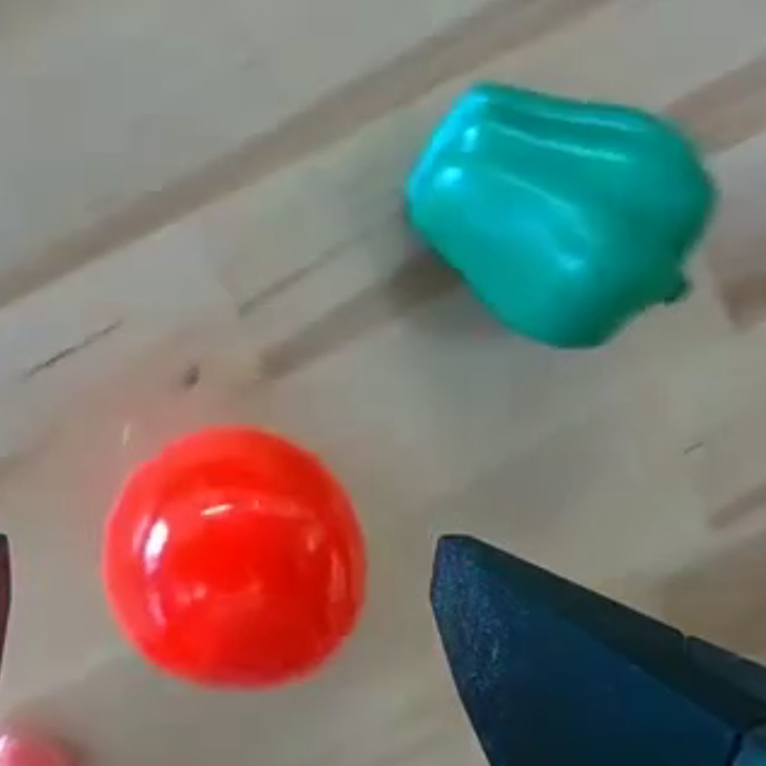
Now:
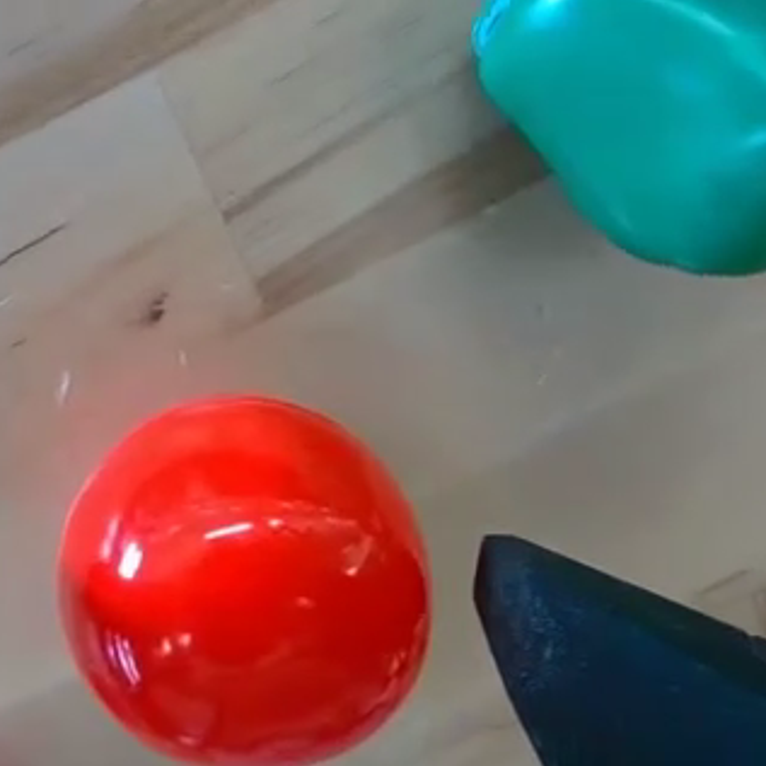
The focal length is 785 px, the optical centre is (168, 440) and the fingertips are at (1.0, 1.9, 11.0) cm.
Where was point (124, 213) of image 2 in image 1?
[169, 311]
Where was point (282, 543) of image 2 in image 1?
[258, 520]
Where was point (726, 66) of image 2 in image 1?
[549, 215]
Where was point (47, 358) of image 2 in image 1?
[114, 413]
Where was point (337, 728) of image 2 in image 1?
[300, 659]
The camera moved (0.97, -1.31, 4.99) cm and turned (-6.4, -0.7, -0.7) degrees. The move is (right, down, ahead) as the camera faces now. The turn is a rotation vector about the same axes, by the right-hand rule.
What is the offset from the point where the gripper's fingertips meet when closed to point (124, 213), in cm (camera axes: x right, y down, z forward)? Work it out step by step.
Same point in image 1: (169, 311)
Lens distortion: small
Corrected for the turn = (169, 311) rotated by (6.4, 0.7, 0.7) degrees = (181, 219)
Shift in x = 181 - 124 = 57 px
Pixels from centre = 181 - 168 = 13 px
Depth = (focal length · move right - pixels from centre · move ahead) / shift = (785 · 0.97 - 13 · 4.99) / 57 = (761.45 - 64.87) / 57 = 696.58 / 57 = 12.2 cm
Right of the camera = (x - centre x) · depth / focal length = (124 - 168) · 12.2 / 785 = -0.7 cm
Down from the camera = (y - centre y) · depth / focal length = (213 - 440) · 12.2 / 785 = -3.5 cm
Offset = (right, down, depth) - fingertips = (-0.7, -3.5, 12.2) - (1.0, 1.9, 11.0) = (-1.7, -5.4, 1.2) cm
Between the fingers? no
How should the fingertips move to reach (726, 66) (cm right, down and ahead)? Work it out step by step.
Same point in image 1: (549, 215)
Lens distortion: small
Corrected for the turn = (549, 215) rotated by (6.4, 0.7, 0.7) degrees = (580, 120)
Shift in x = 580 - 726 = -146 px
Pixels from centre = 580 - 168 = 412 px
Depth = (focal length · move right - pixels from centre · move ahead) / shift = (785 · 0.97 - 412 · 4.99) / (-146) = (761.45 - 2055.88) / (-146) = -1294.43 / (-146) = 8.9 cm
Right of the camera = (x - centre x) · depth / focal length = (726 - 168) · 8.9 / 785 = 6.3 cm
Down from the camera = (y - centre y) · depth / focal length = (66 - 440) · 8.9 / 785 = -4.2 cm
Offset = (right, down, depth) - fingertips = (6.3, -4.2, 8.9) - (1.0, 1.9, 11.0) = (5.3, -6.1, -2.1) cm
Between the fingers? no
